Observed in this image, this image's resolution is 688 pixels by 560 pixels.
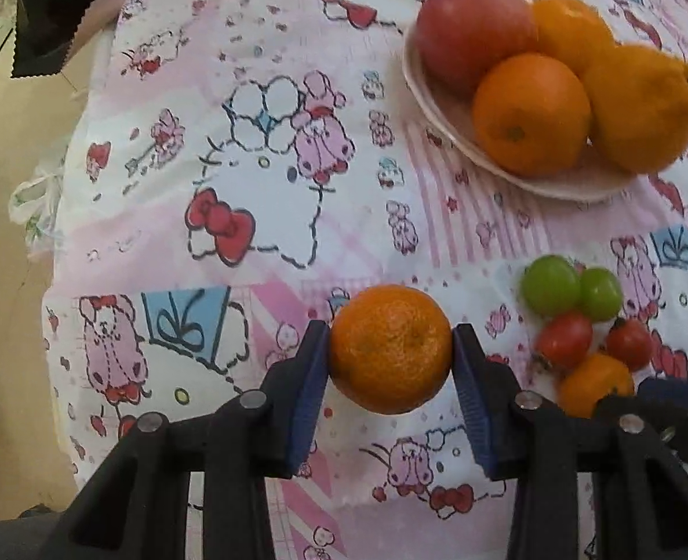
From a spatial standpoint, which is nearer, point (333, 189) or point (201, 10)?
point (333, 189)

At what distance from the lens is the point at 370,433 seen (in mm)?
168

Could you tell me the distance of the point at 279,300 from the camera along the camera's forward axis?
0.18 metres

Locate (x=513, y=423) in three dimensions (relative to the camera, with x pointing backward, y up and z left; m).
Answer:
(-0.072, -0.035, -0.038)

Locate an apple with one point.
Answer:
[474, 26]

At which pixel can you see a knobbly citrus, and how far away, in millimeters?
[645, 108], 123 millimeters

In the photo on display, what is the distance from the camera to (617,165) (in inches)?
6.58

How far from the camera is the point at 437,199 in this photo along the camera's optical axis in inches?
7.57

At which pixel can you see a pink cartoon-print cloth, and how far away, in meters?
(271, 195), 0.193 meters

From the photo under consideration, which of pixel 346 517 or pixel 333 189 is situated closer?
pixel 346 517

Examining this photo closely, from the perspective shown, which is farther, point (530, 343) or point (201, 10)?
point (201, 10)

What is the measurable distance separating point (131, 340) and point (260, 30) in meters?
0.24

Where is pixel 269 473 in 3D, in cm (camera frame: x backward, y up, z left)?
(-7.3, -4.5, 1.8)

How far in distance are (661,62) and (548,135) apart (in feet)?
0.29

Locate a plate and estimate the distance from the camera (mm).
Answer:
(448,125), 189 mm

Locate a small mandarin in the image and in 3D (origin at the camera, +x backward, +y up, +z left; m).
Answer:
(390, 349), at (-0.106, -0.021, -0.014)

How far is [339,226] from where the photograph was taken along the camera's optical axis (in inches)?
7.46

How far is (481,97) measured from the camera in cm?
16.0

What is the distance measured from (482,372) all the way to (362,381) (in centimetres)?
3.7

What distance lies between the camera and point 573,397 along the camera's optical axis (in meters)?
0.15

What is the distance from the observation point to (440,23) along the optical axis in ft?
0.53

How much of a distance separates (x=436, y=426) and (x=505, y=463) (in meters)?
0.11
